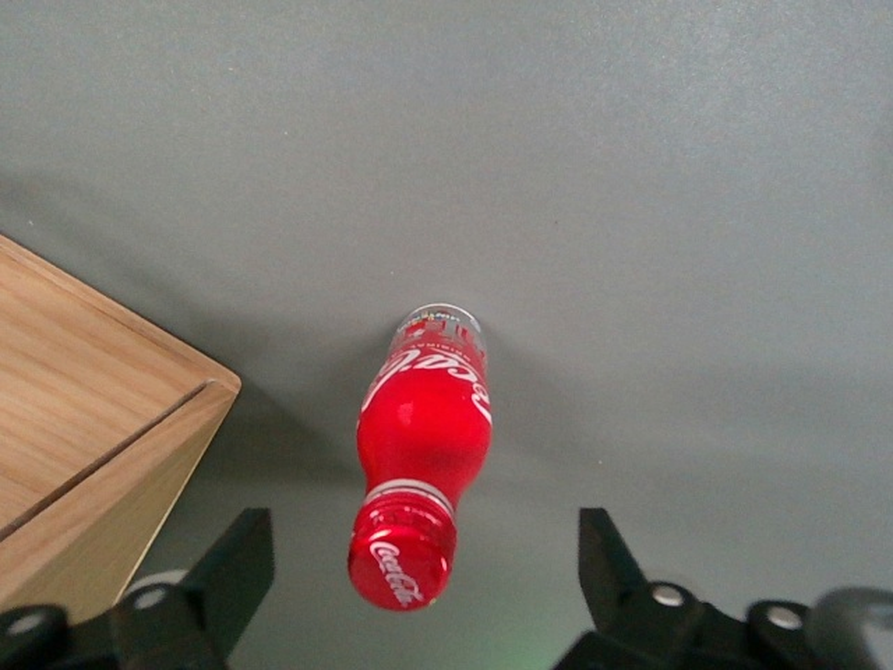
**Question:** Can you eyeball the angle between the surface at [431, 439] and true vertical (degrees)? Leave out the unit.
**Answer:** 32

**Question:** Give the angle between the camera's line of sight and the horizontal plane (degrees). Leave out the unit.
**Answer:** 73

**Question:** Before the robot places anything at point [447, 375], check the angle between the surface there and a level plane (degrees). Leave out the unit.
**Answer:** 80

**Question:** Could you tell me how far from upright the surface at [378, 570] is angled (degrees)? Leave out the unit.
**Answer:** 87

